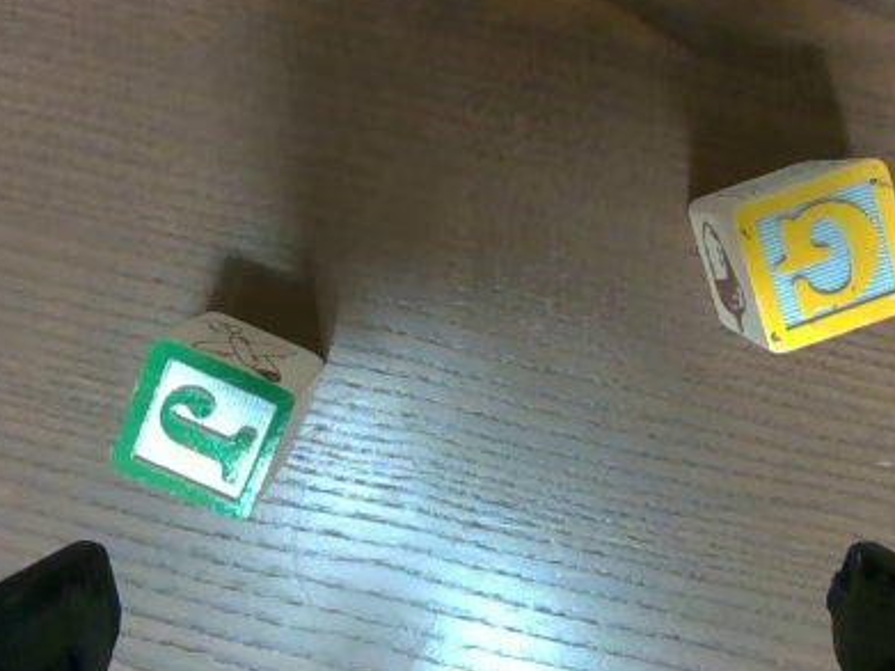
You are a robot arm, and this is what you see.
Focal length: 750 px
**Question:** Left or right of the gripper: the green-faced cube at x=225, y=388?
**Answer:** I'd say left.

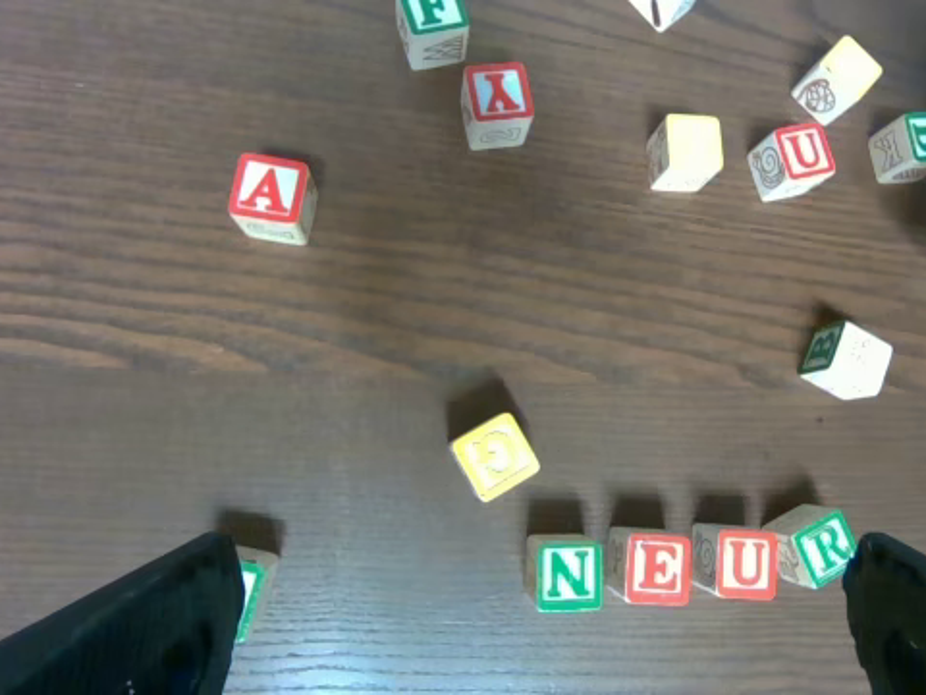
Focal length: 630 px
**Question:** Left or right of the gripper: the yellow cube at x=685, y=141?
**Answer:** I'd say right.

